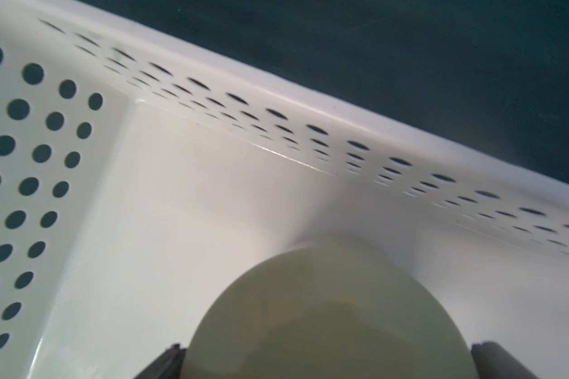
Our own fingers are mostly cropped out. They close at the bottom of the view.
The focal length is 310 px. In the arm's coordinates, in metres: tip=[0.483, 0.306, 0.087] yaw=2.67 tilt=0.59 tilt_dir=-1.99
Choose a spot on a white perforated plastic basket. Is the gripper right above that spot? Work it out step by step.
White perforated plastic basket: at (209, 163)
Spot straight below the gripper: (327, 371)
Offset right in the image: about -0.069 m
Offset up in the image: about 0.077 m
Image right, in the arm's axes = (cos(yaw), sin(yaw)) = (cos(2.67), sin(2.67)) = (-0.891, 0.454)
Image up, in the arm's axes = (-sin(yaw), cos(yaw)) = (-0.454, -0.891)
Move = offset right * image right + offset up * image up = -0.069 * (-0.891, 0.454) + 0.077 * (-0.454, -0.891) = (0.027, -0.100) m
New position = tip + move = (0.483, 0.306) + (0.027, -0.100) = (0.510, 0.206) m
Distance to move = sqrt(0.027^2 + (-0.100)^2) = 0.104 m
Lined up (within 0.02 m)? 0.104 >= 0.02, so no
